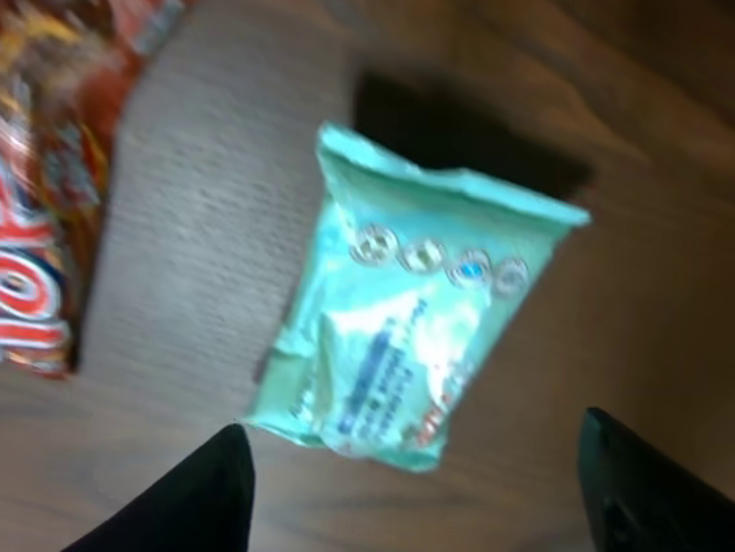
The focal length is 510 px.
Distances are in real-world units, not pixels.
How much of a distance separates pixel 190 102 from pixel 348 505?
0.202 metres

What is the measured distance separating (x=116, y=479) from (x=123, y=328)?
0.091 metres

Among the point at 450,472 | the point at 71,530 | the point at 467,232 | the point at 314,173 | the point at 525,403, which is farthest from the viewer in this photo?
the point at 71,530

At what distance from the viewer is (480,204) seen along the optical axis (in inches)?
5.71

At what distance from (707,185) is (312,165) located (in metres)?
0.138

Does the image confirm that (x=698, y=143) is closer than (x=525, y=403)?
Yes

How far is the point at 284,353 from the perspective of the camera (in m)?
0.183

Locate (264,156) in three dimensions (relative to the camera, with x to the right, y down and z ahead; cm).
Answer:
(-3.3, -3.9, 16.8)

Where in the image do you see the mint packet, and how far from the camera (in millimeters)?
(409, 314), 160 millimeters

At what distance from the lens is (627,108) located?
0.514 feet

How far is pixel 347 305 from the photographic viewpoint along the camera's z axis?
165 mm

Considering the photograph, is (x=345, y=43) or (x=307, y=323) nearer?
(x=345, y=43)

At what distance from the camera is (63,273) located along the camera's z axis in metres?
0.167

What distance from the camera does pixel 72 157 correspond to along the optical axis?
0.498ft

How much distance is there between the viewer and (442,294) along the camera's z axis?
0.507 feet

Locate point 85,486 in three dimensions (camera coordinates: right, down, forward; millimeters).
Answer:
(-134, 101, 252)

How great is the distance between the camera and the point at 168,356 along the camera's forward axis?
21.1 cm

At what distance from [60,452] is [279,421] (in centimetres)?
12.1
